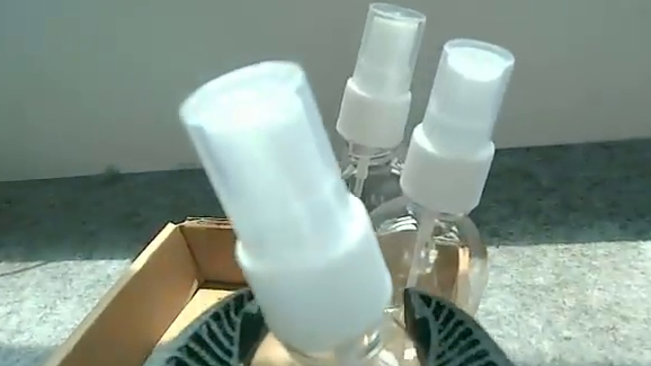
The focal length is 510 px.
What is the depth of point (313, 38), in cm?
32.9
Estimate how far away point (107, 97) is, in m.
0.37
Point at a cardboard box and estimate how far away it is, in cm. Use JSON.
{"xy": [186, 269], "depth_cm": 26.7}
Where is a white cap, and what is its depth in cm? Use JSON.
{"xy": [451, 151], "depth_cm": 12.9}
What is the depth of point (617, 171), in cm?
31.5
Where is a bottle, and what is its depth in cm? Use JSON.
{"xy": [375, 98], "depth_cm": 15.9}
